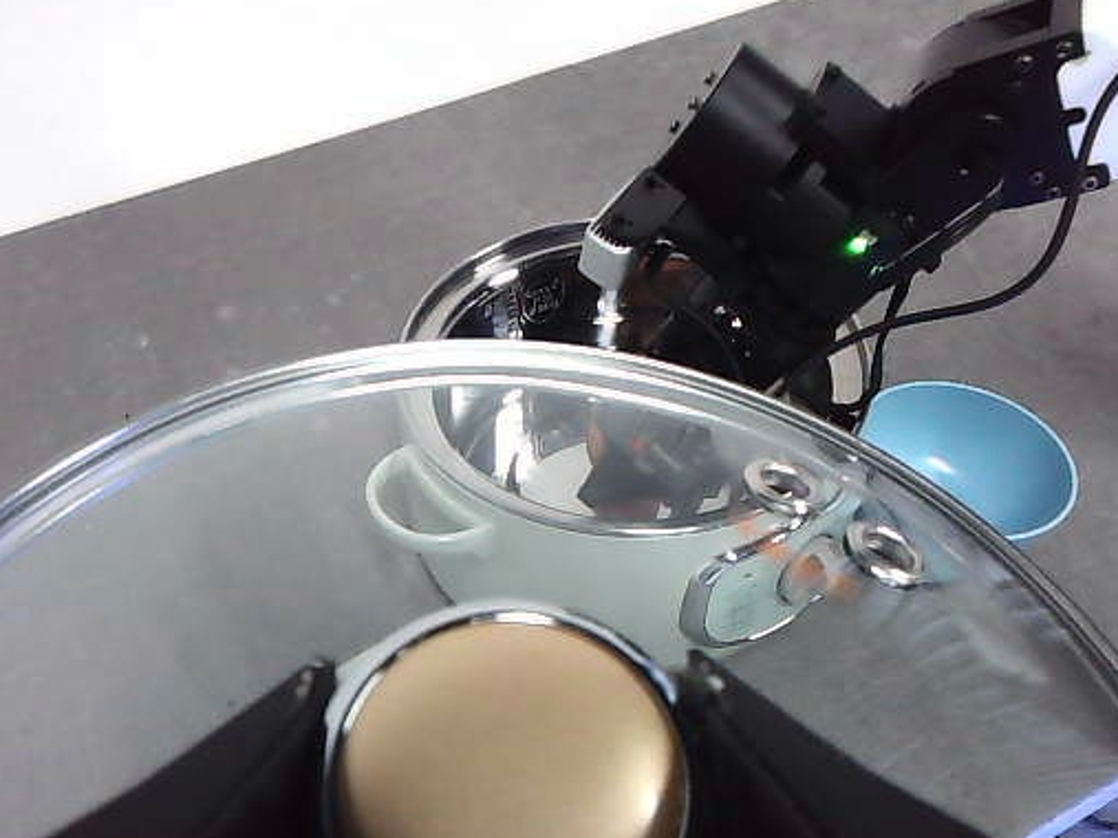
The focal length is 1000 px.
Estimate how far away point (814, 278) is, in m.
0.39
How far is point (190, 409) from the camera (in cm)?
20.0
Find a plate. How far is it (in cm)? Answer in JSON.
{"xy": [977, 450], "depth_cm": 58.4}
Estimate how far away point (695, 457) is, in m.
0.21
